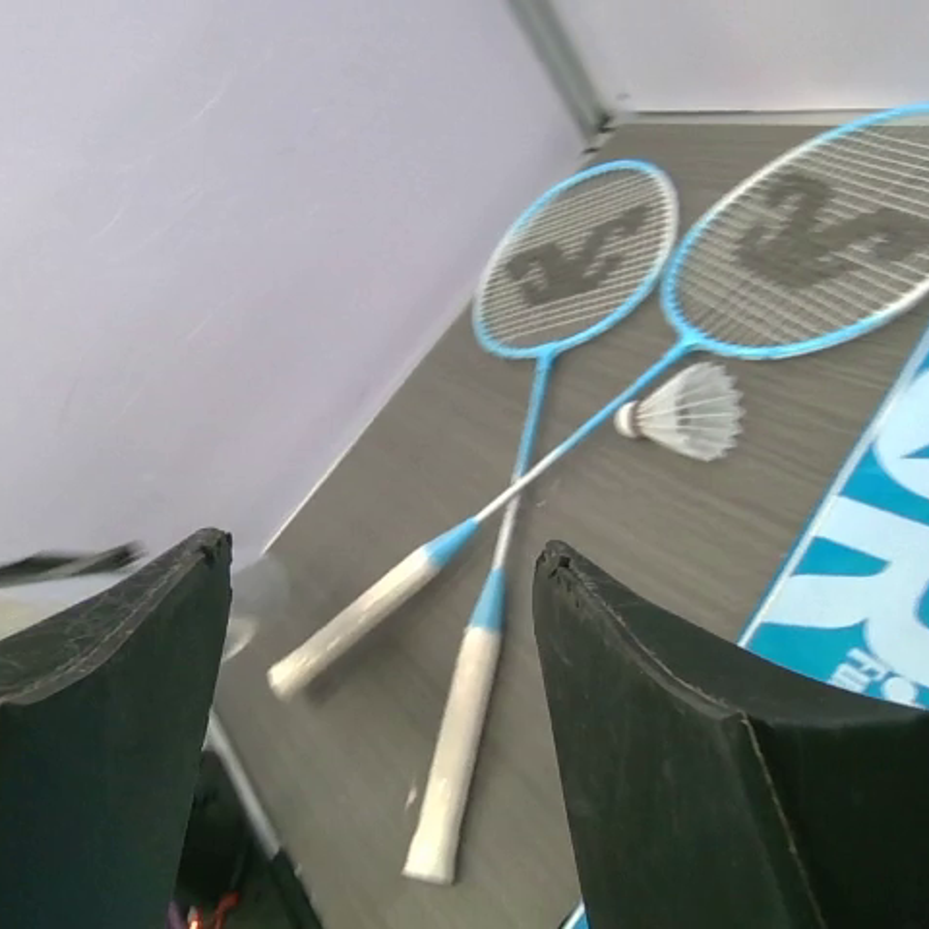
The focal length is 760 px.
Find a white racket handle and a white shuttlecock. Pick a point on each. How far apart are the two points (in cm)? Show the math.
White racket handle: pixel (434, 846), depth ~ 45.5 cm
White shuttlecock: pixel (691, 417), depth ~ 50.6 cm
Gap across the image ~ 31.5 cm
Depth gap = 50.6 - 45.5 = 5.1 cm
Total distance = sqrt(gap across the image**2 + depth gap**2) = sqrt(31.5**2 + 5.1**2) = 31.9 cm
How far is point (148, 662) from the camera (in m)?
0.101
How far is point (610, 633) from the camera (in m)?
0.098
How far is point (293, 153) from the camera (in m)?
0.706
